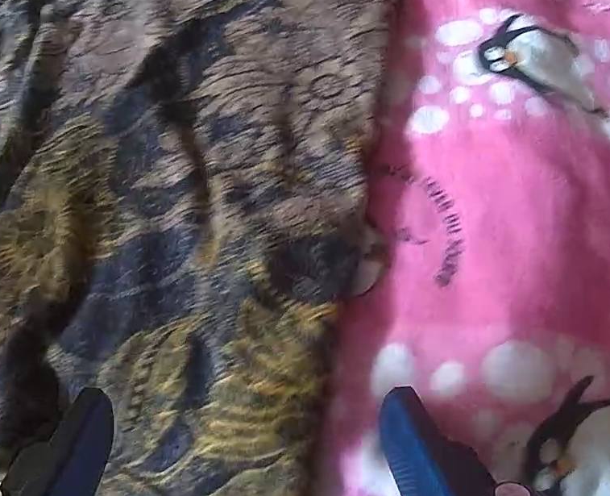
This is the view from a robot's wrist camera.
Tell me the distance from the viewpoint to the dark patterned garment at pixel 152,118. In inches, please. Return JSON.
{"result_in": 8.8}

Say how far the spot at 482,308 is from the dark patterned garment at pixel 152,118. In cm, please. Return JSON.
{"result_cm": 17.0}

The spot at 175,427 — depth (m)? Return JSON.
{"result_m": 0.152}

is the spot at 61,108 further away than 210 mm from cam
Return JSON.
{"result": true}

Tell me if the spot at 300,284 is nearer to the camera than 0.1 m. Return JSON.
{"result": false}

